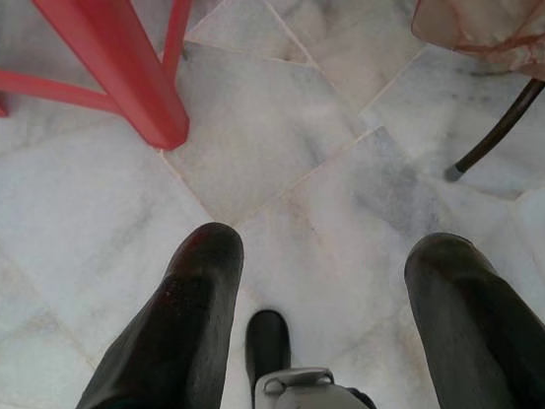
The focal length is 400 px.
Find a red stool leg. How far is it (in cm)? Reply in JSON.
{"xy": [102, 30], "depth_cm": 39.5}
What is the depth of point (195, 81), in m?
0.68
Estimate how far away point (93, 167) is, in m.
0.65
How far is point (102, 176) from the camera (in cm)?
64.6
